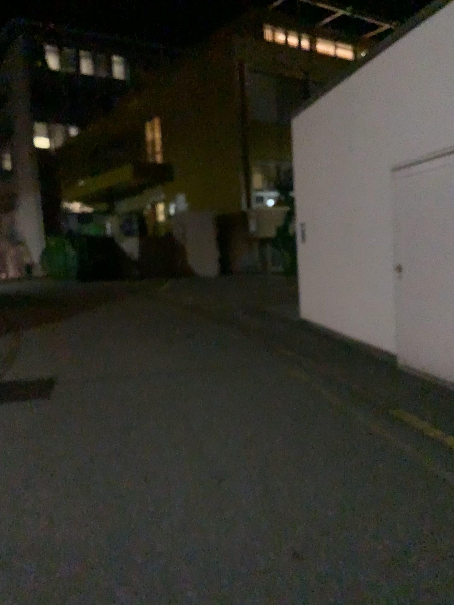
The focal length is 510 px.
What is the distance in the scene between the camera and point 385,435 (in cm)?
379

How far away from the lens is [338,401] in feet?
14.9

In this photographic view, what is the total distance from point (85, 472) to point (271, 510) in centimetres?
125

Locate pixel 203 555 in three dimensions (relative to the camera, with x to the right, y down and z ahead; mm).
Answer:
(-106, 1220, 2412)

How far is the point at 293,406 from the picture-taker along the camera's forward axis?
4461 millimetres

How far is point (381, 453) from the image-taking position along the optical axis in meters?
3.48

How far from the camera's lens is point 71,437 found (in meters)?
3.86

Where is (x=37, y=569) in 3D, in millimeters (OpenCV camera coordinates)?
(-857, 1248, 2340)

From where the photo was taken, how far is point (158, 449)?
3621 mm

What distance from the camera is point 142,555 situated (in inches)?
95.5

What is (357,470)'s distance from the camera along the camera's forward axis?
10.6ft

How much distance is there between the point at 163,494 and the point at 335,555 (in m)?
1.06

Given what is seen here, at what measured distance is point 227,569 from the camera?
7.58ft

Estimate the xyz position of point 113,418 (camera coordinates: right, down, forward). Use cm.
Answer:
(-93, 101, 424)

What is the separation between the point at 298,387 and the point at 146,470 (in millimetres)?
2086
